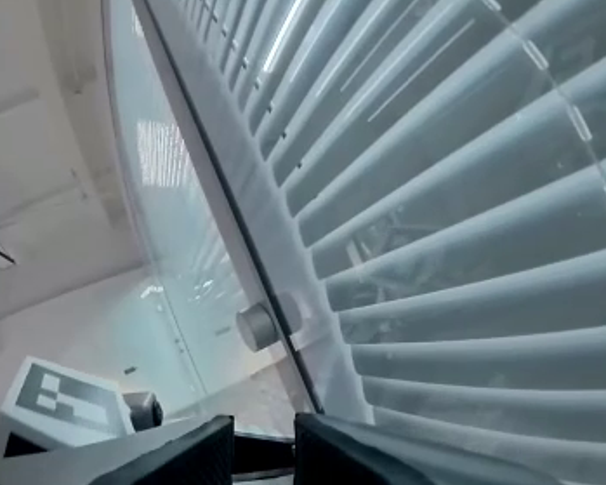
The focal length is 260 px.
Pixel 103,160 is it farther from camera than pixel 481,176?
Yes.
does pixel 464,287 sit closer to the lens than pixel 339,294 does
Yes.
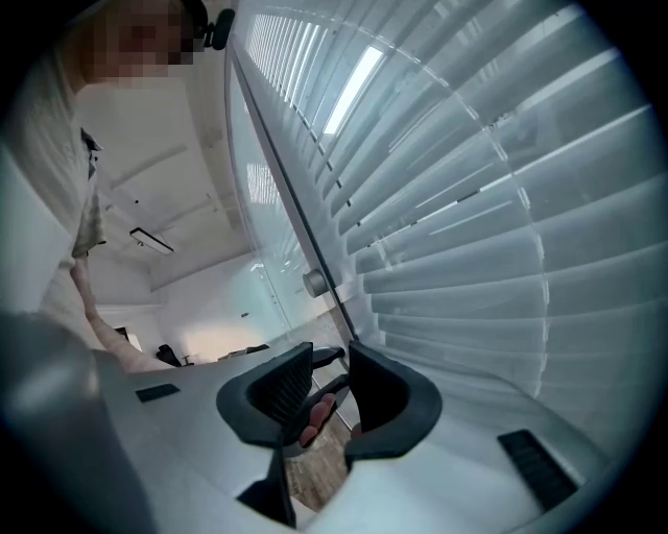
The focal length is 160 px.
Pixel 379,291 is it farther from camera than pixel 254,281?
No.
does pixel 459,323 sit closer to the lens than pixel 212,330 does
Yes.
